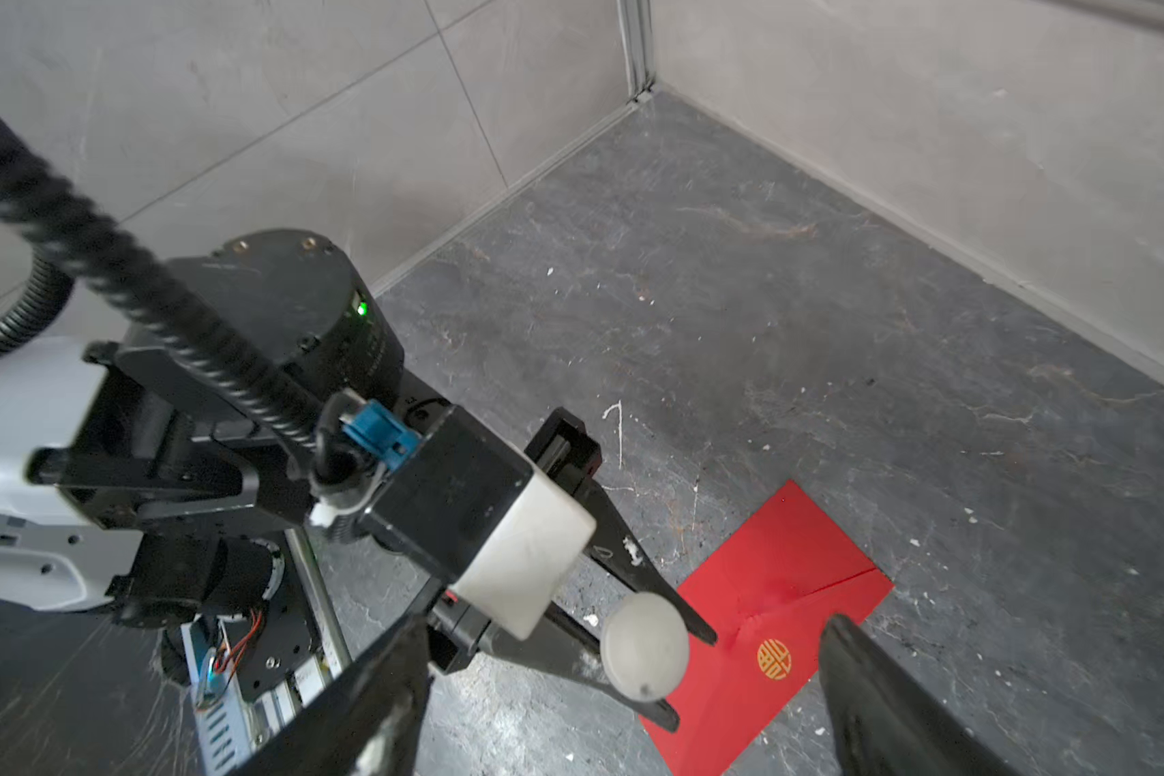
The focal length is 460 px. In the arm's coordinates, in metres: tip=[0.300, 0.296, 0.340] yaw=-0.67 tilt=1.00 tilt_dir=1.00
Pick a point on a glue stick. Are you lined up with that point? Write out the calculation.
Glue stick: at (643, 648)
Spot straight below the gripper: (642, 638)
Gap right in the image ≈ 0.000 m
Gap up in the image ≈ -0.002 m
Image right, in the arm's axes = (cos(yaw), sin(yaw)) = (cos(-0.67), sin(-0.67)) = (0.784, -0.621)
Image up, in the arm's axes = (-sin(yaw), cos(yaw)) = (0.621, 0.784)
Move = gap right · image right + gap up · image up = 0.000 · (0.784, -0.621) + (-0.002) · (0.621, 0.784) = (-0.001, -0.002) m
Target = tip + move = (0.300, 0.296) + (-0.001, -0.002) = (0.299, 0.294) m
Length of the move = √((-0.001)² + (-0.002)²) = 0.002 m
Lined up (within 0.02 m)? 0.002 < 0.02, so yes
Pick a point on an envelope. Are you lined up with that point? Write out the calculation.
Envelope: at (779, 600)
Spot straight below the gripper: (642, 638)
Gap right in the image ≈ 0.087 m
Gap up in the image ≈ 0.031 m
Image right, in the arm's axes = (cos(yaw), sin(yaw)) = (cos(-0.67), sin(-0.67)) = (0.784, -0.621)
Image up, in the arm's axes = (-sin(yaw), cos(yaw)) = (0.621, 0.784)
Move = gap right · image right + gap up · image up = 0.087 · (0.784, -0.621) + 0.031 · (0.621, 0.784) = (0.087, -0.030) m
Target = tip + move = (0.300, 0.296) + (0.087, -0.030) = (0.387, 0.266) m
Length of the move = √(0.087² + (-0.030)²) = 0.092 m
Lined up (within 0.02 m)? 0.092 ≥ 0.02, so no
